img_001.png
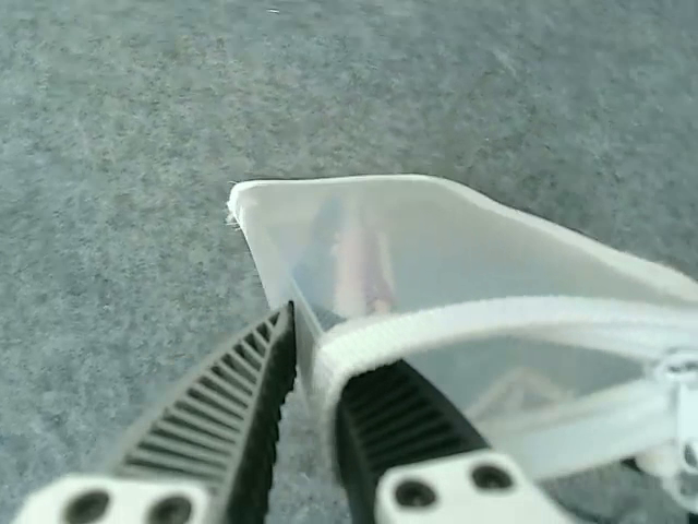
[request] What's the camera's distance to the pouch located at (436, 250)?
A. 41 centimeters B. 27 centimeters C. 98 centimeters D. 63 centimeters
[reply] B.
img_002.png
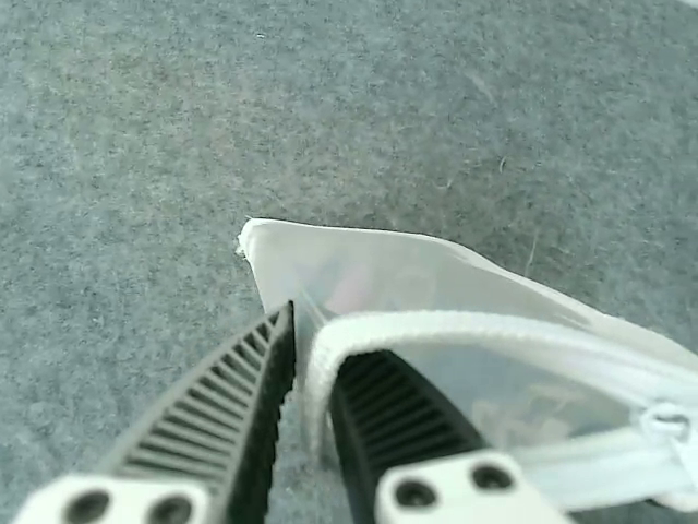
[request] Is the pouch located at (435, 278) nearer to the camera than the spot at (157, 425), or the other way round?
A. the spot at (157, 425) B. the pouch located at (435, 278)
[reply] A.
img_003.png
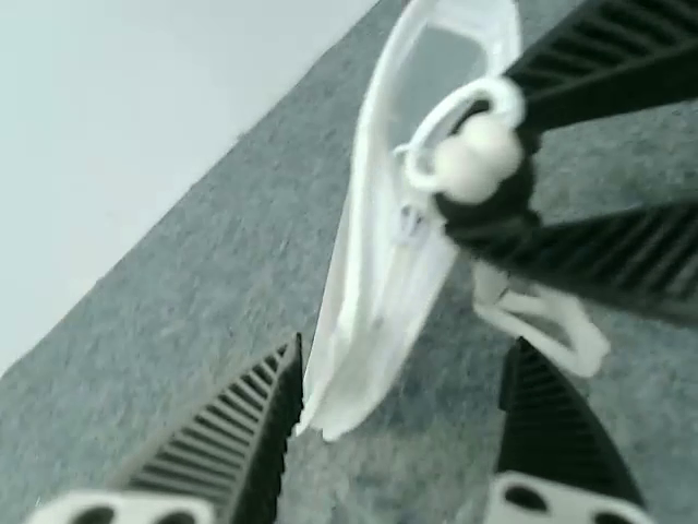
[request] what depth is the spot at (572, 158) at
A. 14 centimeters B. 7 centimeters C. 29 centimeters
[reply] C.
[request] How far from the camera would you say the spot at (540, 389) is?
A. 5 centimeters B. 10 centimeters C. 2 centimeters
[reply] B.
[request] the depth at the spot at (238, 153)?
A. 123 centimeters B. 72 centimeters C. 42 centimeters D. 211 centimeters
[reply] C.
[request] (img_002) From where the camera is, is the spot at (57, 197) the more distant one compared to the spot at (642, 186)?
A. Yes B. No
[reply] B.
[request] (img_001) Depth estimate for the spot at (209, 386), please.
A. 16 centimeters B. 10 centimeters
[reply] B.
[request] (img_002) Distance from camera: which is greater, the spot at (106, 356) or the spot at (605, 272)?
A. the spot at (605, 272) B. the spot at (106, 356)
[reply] A.
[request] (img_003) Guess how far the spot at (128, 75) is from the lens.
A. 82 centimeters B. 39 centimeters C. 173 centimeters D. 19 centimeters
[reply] B.
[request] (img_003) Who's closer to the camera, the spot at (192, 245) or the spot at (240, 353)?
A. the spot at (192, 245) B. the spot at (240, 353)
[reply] B.
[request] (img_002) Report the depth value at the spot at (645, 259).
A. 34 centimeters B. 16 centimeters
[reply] A.
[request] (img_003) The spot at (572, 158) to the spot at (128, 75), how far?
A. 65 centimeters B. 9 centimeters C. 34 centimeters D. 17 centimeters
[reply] C.
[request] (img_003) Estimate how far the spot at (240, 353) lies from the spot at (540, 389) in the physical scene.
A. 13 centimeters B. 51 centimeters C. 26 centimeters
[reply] C.
